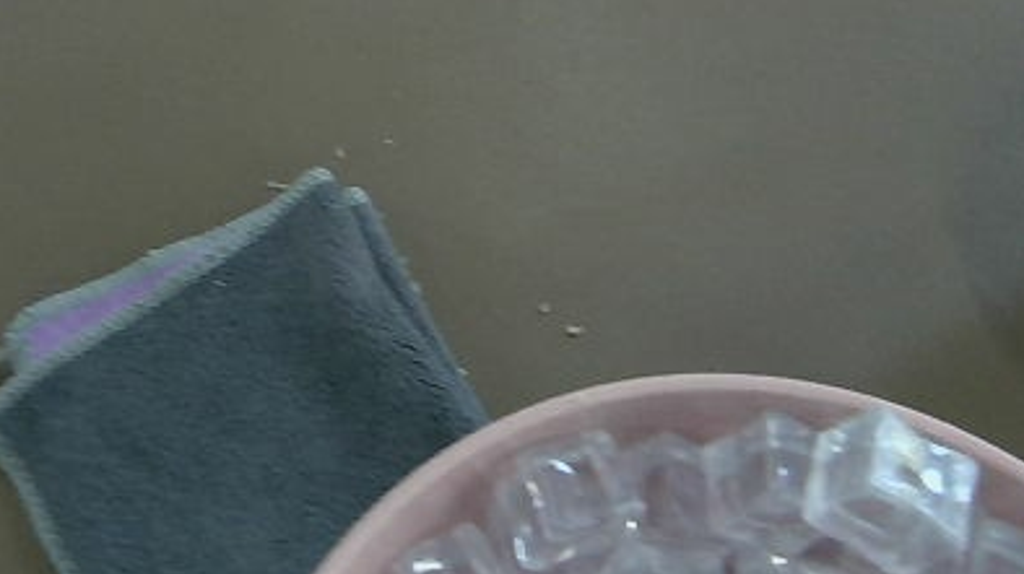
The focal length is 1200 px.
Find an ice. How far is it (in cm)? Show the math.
Position in the image: (890, 492)
Endpoints: (857, 551), (924, 437)
Apparent size = √((924 - 857)² + (551 - 437)²) = 132 px
True size ≈ 2.8 cm
Distance = focal length × true size / apparent size = 1200 × 2.8 / 132 = 25.5 cm
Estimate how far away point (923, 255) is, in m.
0.353
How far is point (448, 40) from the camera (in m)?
0.399
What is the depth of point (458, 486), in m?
0.266
